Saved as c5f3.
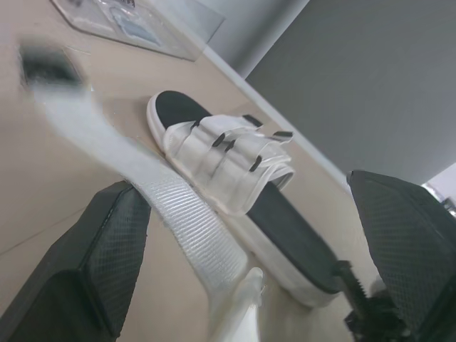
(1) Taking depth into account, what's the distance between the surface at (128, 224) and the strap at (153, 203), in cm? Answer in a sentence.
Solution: The estimated distance from the strap at (153, 203) to the surface at (128, 224) is 1.6cm.
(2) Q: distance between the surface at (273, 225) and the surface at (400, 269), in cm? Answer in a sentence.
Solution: The straight-line distance between the surface at (273, 225) and the surface at (400, 269) is 18.6cm.
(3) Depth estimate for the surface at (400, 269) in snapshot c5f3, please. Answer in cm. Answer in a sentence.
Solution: The camera sees the surface at (400, 269) in snapshot c5f3 at a depth of 7.0cm.
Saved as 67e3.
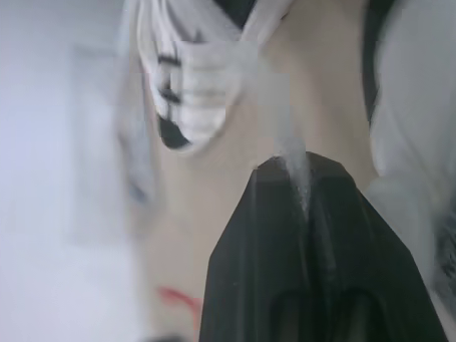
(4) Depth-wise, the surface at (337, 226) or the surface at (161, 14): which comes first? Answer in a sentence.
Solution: Of the surface at (337, 226) and the surface at (161, 14), the lower depth value goes to the surface at (337, 226).
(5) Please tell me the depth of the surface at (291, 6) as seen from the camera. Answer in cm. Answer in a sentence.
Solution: By my estimate, the surface at (291, 6) is 23.4cm from the camera.
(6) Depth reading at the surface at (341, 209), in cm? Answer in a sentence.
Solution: Seen from the camera, the surface at (341, 209) lies at a depth of 6.8cm.
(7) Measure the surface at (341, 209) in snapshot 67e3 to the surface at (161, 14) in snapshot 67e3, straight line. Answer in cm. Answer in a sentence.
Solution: Between the surface at (341, 209) in snapshot 67e3 and the surface at (161, 14) in snapshot 67e3, the distance is 22.3cm.
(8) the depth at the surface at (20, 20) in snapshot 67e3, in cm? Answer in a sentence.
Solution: The distance between the lens and the surface at (20, 20) in snapshot 67e3 is 84.5cm.
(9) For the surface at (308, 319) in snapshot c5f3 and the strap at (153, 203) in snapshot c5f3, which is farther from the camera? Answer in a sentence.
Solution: Between the surface at (308, 319) in snapshot c5f3 and the strap at (153, 203) in snapshot c5f3, the object deeper in the scene is the surface at (308, 319) in snapshot c5f3.
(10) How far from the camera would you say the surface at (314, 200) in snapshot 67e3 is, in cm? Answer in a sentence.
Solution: The camera is separated from the surface at (314, 200) in snapshot 67e3 by 7.1cm.
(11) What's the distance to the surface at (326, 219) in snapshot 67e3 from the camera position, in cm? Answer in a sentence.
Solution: The scene depth at the surface at (326, 219) in snapshot 67e3 is 6.5cm.
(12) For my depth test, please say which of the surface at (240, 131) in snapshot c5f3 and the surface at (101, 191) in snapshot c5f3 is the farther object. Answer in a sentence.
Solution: Comparing the surface at (101, 191) in snapshot c5f3 and the surface at (240, 131) in snapshot c5f3, the more distant object is the surface at (240, 131) in snapshot c5f3.
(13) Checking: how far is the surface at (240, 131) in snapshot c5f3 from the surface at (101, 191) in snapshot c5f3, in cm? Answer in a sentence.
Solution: The Euclidean distance from the surface at (240, 131) in snapshot c5f3 to the surface at (101, 191) in snapshot c5f3 measures 20.1cm.
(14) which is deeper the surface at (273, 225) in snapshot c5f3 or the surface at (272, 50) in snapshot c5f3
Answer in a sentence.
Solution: Of the surface at (273, 225) in snapshot c5f3 and the surface at (272, 50) in snapshot c5f3, the one farther from the camera is the surface at (272, 50) in snapshot c5f3.
